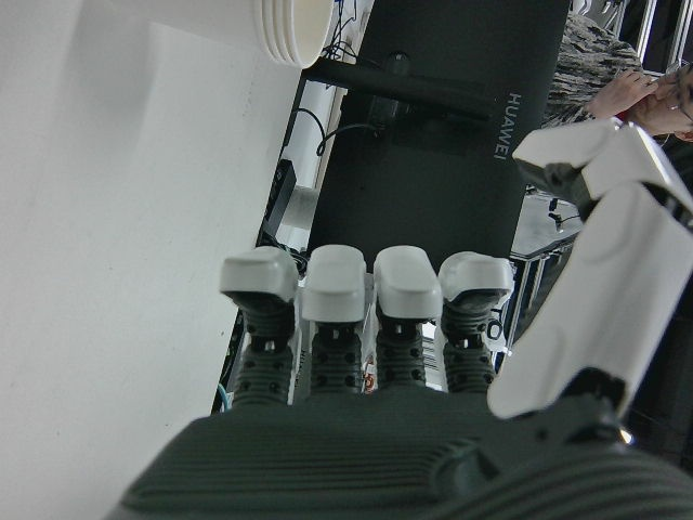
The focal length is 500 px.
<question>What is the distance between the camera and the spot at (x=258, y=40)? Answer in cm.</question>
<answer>28.0cm</answer>
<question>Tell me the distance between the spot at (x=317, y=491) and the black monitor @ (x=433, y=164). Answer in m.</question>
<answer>0.732m</answer>
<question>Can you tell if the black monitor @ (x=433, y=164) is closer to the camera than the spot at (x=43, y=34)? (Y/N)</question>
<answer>N</answer>
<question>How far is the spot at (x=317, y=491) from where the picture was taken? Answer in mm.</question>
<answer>80mm</answer>
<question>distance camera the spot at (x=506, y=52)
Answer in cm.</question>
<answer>76.4cm</answer>
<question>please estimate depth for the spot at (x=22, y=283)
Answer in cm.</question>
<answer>29.2cm</answer>
